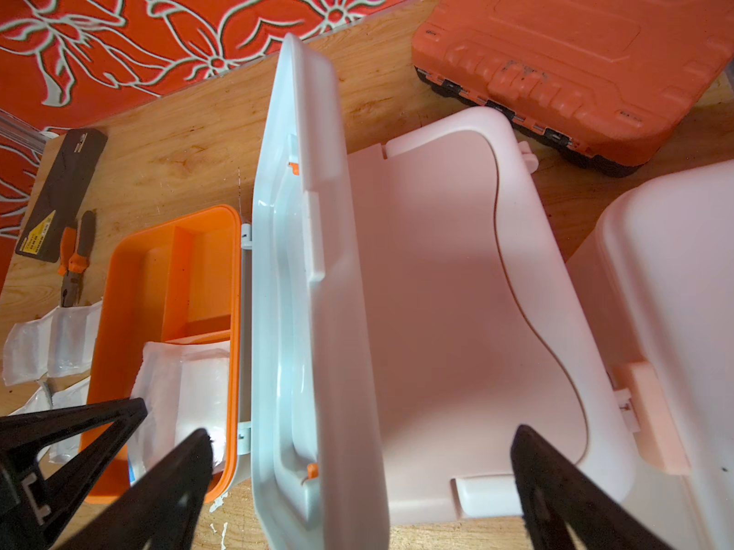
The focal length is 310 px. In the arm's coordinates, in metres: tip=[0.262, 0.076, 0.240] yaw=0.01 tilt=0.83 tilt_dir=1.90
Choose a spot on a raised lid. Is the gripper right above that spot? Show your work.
Raised lid: pixel (309, 286)
Where the gripper would land: (368, 443)
Offset right in the picture ≈ -0.018 m
Offset up in the picture ≈ 0.045 m
Picture right, in the arm's axes = (cos(yaw), sin(yaw)) = (cos(0.01), sin(0.01)) = (1.000, 0.010)
Picture up, in the arm's axes = (-sin(yaw), cos(yaw)) = (-0.010, 1.000)
Move = offset right · picture right + offset up · picture up = -0.018 · (1.000, 0.010) + 0.045 · (-0.010, 1.000) = (-0.018, 0.045) m
New position = tip + move = (0.262, 0.076) + (-0.018, 0.045) = (0.244, 0.121) m
Distance to move = √((-0.018)² + 0.045²) = 0.048 m
Lined up (within 0.02 m)? 0.048 ≥ 0.02, so no
